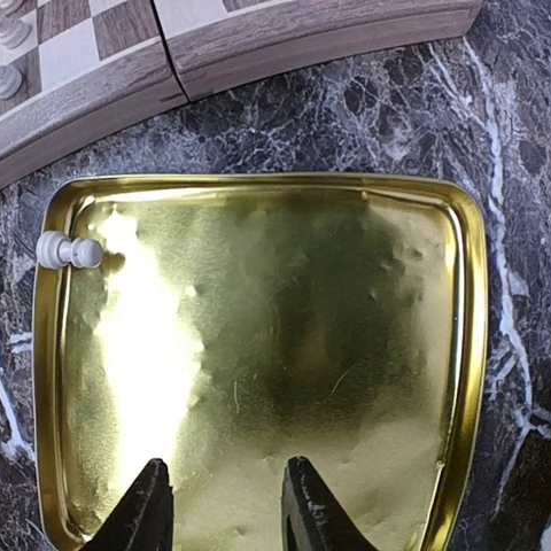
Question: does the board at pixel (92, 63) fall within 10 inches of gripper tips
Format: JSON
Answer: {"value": true}

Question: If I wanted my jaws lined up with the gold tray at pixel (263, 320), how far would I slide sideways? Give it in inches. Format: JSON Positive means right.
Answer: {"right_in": 0.5}

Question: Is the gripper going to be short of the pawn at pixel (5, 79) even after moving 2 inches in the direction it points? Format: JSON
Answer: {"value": true}

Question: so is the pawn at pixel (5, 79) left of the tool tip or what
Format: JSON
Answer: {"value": true}

